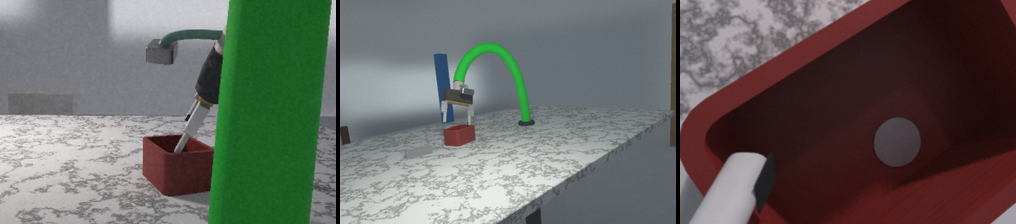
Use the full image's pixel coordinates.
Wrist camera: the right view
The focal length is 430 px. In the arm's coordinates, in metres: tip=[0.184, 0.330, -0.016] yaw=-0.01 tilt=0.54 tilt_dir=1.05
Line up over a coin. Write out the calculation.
Coin: pixel (896, 141)
Going straight down, the gripper lands at: (877, 133)
Gap right in the picture ≈ 0.010 m
Gap up in the picture ≈ -0.004 m
Picture right, in the arm's axes = (cos(yaw), sin(yaw)) = (cos(-0.01), sin(-0.01)) = (1.000, -0.010)
Picture up, in the arm's axes = (-sin(yaw), cos(yaw)) = (0.010, 1.000)
Move = gap right * picture right + gap up * picture up = 0.010 * (1.000, -0.010) + (-0.004) * (0.010, 1.000) = (0.010, -0.004) m
Target = tip + move = (0.184, 0.330) + (0.010, -0.004) = (0.194, 0.326) m
Distance to move = sqrt(0.010^2 + (-0.004)^2) = 0.011 m
Lined up before moving (within 0.02 m)? 0.011 < 0.02, so yes
